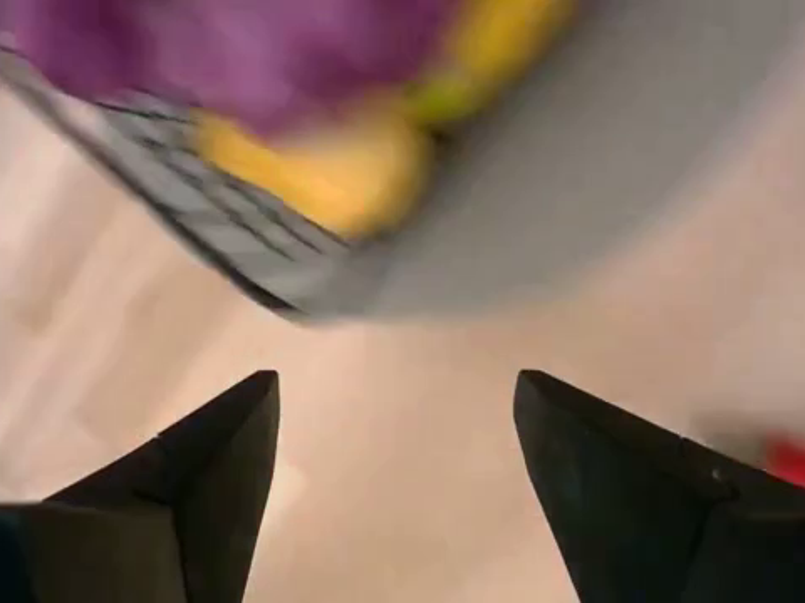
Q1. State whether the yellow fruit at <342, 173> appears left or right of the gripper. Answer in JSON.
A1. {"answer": "left"}

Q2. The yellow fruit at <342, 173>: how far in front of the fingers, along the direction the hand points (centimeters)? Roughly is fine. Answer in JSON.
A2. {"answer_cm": 11}

